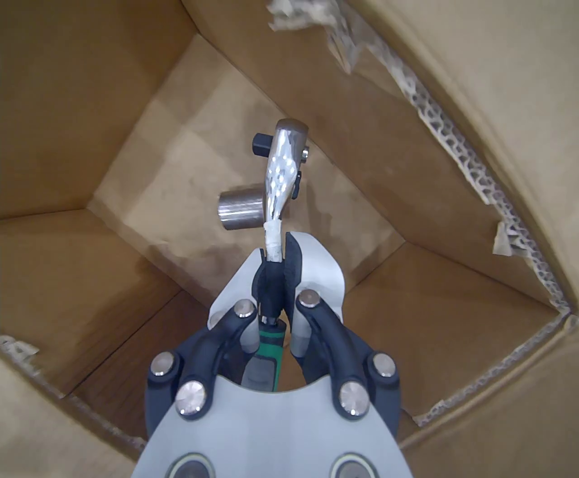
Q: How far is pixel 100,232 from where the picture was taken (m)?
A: 0.230
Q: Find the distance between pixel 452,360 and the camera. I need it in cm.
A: 11.8
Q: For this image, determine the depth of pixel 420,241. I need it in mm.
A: 199
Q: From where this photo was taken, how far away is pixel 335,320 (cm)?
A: 7.6
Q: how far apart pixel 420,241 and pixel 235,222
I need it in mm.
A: 175
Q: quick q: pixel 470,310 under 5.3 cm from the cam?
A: Nope
